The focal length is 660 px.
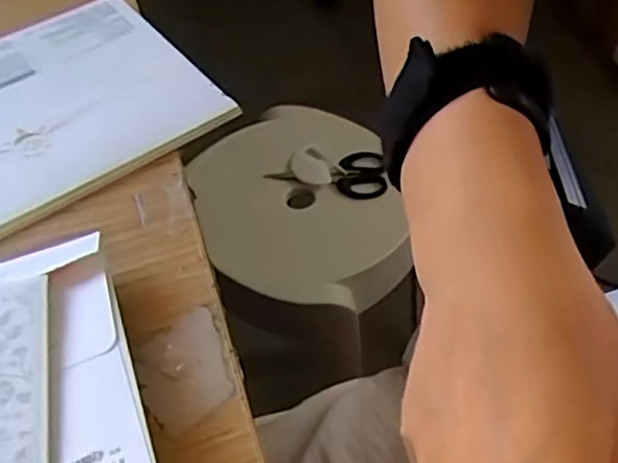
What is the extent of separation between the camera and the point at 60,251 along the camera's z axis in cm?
26.8

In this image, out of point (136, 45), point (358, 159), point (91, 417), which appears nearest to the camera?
point (91, 417)

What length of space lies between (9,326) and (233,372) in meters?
0.08

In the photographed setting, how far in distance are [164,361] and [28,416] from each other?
1.93 inches

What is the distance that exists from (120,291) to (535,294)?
6.46 inches

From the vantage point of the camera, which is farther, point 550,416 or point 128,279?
point 128,279

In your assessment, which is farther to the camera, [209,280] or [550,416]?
[209,280]

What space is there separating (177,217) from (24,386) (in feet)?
0.31

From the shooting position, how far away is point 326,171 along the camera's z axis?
0.74 m

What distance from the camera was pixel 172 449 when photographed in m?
0.23

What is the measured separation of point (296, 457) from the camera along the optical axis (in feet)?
1.28

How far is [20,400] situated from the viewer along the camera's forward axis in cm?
21.8

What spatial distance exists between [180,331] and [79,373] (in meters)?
0.04

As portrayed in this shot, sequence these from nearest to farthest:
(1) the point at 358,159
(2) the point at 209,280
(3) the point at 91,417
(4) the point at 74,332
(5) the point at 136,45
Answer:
(3) the point at 91,417 → (4) the point at 74,332 → (2) the point at 209,280 → (5) the point at 136,45 → (1) the point at 358,159

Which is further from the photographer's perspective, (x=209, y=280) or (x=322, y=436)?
(x=322, y=436)

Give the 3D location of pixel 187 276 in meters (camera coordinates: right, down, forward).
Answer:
(-0.048, 0.018, 0.271)

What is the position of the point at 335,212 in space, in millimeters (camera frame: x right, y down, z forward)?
(29, -20, 710)

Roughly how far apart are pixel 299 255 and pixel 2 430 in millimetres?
504

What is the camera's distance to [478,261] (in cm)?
18.4

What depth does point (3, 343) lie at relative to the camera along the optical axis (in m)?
0.23

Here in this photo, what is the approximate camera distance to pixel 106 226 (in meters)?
0.29

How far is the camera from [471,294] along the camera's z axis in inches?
7.32

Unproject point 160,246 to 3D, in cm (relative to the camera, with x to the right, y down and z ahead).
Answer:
(-6.1, 0.6, 28.2)
